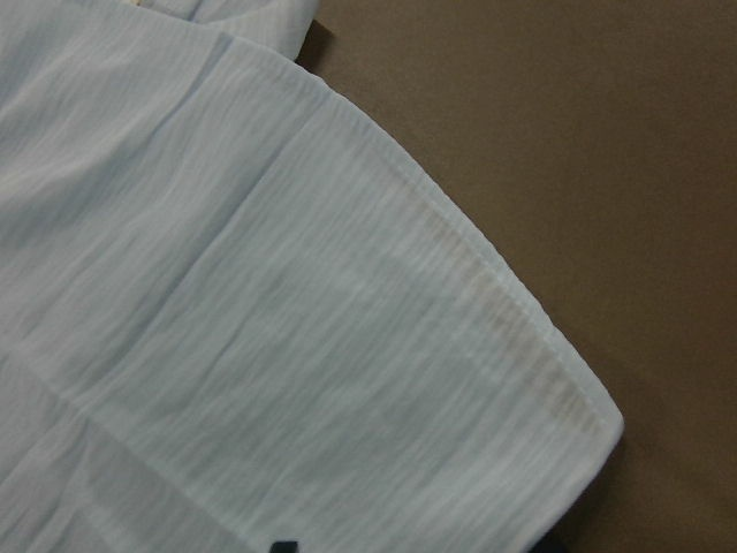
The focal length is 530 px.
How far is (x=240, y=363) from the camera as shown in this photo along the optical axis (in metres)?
0.193

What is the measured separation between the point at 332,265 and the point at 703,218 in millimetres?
125

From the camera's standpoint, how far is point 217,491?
0.180 metres

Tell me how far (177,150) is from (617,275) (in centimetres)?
18.1

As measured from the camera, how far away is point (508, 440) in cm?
16.3

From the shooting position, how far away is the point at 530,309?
17.4 centimetres

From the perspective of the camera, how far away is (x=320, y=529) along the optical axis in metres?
0.168

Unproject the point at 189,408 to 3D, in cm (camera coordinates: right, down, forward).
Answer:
(-6.5, 4.8, 19.2)

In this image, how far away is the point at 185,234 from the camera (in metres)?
0.215

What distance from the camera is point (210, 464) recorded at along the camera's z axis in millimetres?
183

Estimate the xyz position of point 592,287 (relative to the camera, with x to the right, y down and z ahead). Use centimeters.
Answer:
(7.2, 0.4, 17.3)

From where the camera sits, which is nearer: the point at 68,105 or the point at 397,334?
the point at 397,334

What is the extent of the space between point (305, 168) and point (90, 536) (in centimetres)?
15.4

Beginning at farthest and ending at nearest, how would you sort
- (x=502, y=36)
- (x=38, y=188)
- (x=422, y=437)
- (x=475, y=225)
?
1. (x=38, y=188)
2. (x=502, y=36)
3. (x=475, y=225)
4. (x=422, y=437)

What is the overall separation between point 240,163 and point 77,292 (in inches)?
3.32

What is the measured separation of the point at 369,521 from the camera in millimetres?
165

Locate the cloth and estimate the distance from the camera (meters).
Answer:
(229, 323), 0.199 meters

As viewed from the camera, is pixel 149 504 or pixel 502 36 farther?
pixel 502 36
